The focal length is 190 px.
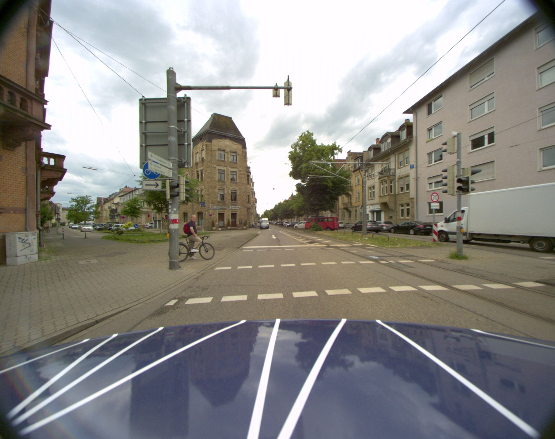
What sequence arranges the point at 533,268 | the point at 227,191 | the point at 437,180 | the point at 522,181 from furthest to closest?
the point at 227,191 > the point at 437,180 > the point at 522,181 > the point at 533,268

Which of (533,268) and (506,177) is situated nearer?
(533,268)

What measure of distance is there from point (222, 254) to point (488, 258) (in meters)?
11.4

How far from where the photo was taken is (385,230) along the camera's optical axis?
24083 mm

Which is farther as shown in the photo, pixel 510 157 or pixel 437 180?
pixel 437 180

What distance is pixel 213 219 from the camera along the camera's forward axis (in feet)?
109

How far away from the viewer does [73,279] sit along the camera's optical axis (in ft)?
17.9

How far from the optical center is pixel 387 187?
29.6m

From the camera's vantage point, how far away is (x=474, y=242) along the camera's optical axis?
36.0 feet

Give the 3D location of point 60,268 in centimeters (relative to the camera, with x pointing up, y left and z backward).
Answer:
(-156, 731, -654)

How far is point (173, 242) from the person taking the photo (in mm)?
13574

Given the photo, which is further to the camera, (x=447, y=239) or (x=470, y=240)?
(x=447, y=239)

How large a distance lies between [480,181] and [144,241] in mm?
27973

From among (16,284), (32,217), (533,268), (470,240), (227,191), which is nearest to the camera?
(16,284)

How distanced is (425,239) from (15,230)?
78.6 ft

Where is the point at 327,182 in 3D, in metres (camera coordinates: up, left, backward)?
(4.41, -5.48, -21.80)

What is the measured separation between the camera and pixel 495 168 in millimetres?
16266

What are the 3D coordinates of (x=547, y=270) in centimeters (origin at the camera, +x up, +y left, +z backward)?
(-149, -819, -594)

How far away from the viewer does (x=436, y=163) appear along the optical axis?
2180cm

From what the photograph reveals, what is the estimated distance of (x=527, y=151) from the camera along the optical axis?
14.3m

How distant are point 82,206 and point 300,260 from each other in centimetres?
7354

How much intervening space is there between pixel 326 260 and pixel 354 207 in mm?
35248

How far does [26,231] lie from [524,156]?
2879cm
